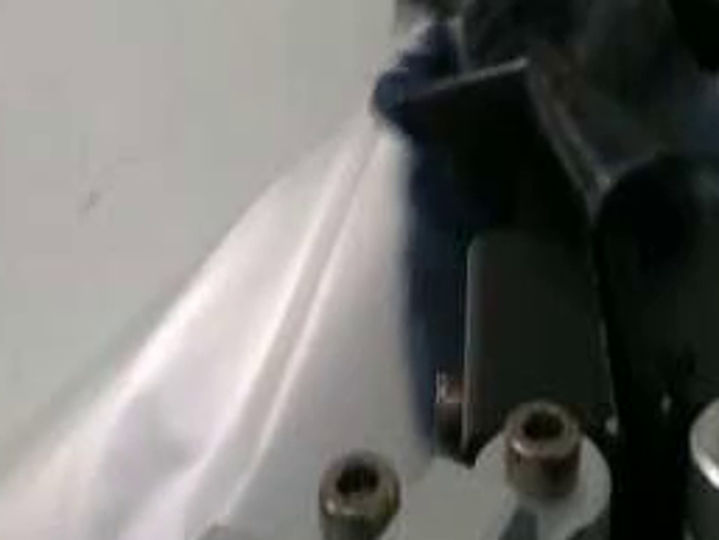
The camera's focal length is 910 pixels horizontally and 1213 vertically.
How long would a straight line from the point at (717, 20) to the point at (48, 353) be (centimeters)? Round it.
Answer: 16 centimetres
Which is closer to where the photo was taken from, the point at (48, 353) or the point at (323, 401)?
Answer: the point at (323, 401)
Which is nearer to us in this shot, the point at (572, 496) or the point at (208, 379)?
Answer: the point at (572, 496)
hey which is further back, the point at (250, 79) or the point at (197, 485)
Answer: the point at (250, 79)
Tell me the distance from the viewpoint to the point at (717, 20). In centimeters, please. Round it.
Answer: 13 centimetres
How much is the distance from the point at (197, 485) to the point at (572, 496) (centimeters)? Round it.
Answer: 7 centimetres
